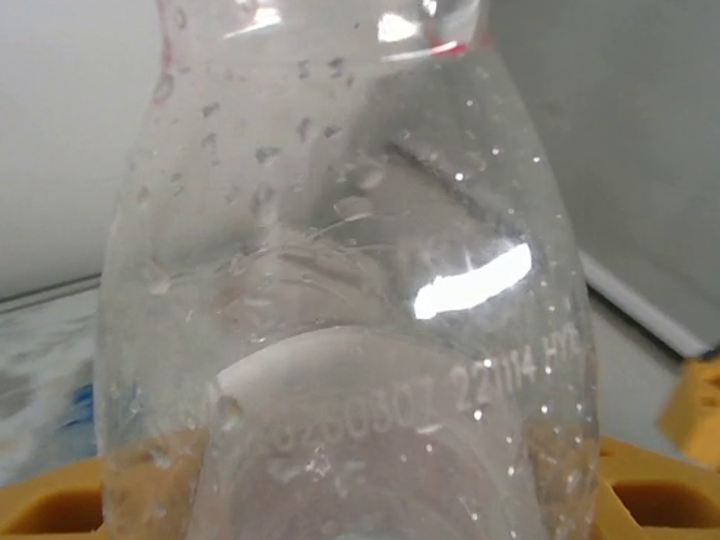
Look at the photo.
Please tell me the depth of pixel (622, 526) as seen from the camera. Give it in cm. Return JSON.
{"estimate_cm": 6.3}
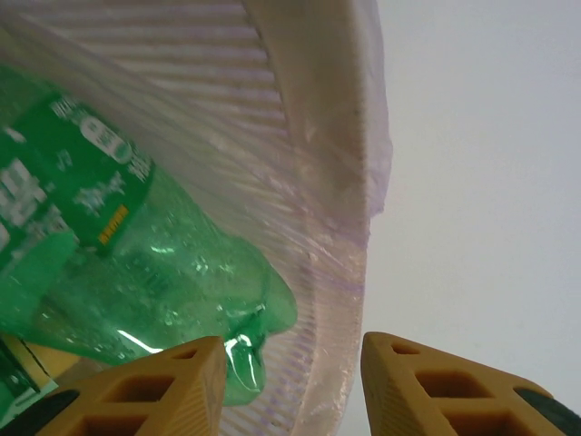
Please tell me the depth of pixel (540, 143) as seen from the camera. Give it in cm. Return JSON.
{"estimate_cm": 30.8}
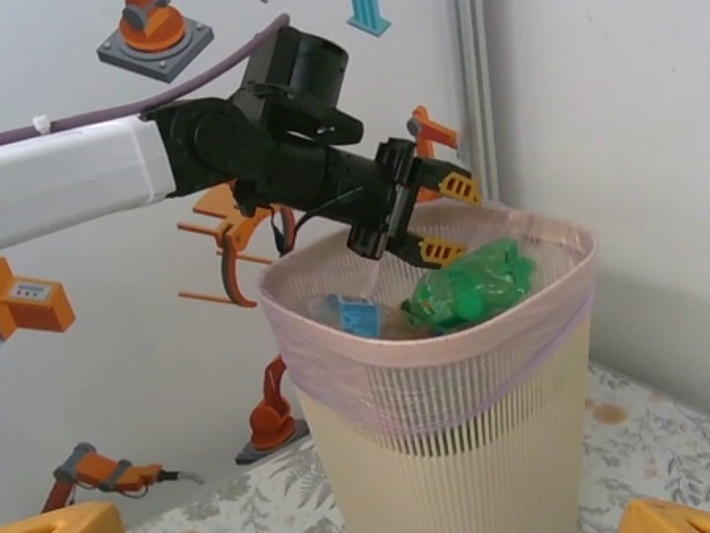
Please tell me the depth of pixel (275, 93) as seen from the camera. Give it in cm. Return JSON.
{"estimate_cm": 43.9}
